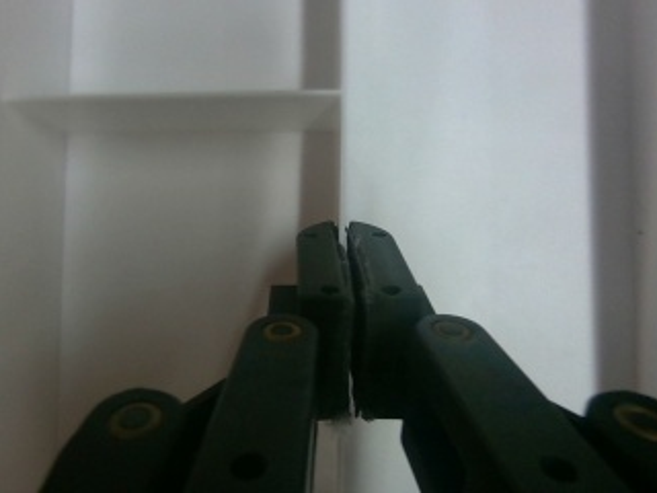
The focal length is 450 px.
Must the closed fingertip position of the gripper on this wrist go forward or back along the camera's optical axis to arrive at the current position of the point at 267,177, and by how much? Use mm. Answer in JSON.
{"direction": "forward", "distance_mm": 57}

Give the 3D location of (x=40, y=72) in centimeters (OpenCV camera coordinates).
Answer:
(-10.3, -6.2, 15.1)

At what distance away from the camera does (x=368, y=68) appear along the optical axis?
0.18 metres

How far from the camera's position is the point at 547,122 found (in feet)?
0.59

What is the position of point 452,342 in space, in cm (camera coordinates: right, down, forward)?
(2.0, 1.5, 7.4)

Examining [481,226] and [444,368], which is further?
[481,226]

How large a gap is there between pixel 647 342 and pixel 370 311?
15.1 cm

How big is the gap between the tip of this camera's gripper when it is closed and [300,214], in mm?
60

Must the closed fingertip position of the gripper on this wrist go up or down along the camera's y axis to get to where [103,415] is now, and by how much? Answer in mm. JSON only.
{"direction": "down", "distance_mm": 20}

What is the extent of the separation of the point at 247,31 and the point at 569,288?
0.16 m

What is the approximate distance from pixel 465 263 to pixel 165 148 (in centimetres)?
12.4

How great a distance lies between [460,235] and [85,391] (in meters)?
0.15

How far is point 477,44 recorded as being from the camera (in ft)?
0.59

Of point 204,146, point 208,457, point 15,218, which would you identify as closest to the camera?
point 208,457

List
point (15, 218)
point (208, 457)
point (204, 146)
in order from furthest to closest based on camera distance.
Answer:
point (204, 146) > point (15, 218) > point (208, 457)

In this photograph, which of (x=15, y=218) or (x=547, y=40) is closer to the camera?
(x=15, y=218)

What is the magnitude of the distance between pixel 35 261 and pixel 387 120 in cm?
13.9

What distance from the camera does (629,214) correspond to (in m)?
0.18

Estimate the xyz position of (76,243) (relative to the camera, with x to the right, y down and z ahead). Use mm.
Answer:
(-96, -1, 164)

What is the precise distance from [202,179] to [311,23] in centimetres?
7.5

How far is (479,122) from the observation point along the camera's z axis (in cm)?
18.0

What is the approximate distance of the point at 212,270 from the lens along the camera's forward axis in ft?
0.55

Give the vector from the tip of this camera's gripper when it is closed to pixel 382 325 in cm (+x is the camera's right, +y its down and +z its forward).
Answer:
(0.7, 1.3, -2.8)

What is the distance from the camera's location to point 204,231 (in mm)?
167

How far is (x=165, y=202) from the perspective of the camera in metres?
0.17

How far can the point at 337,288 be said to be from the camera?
3.43 inches
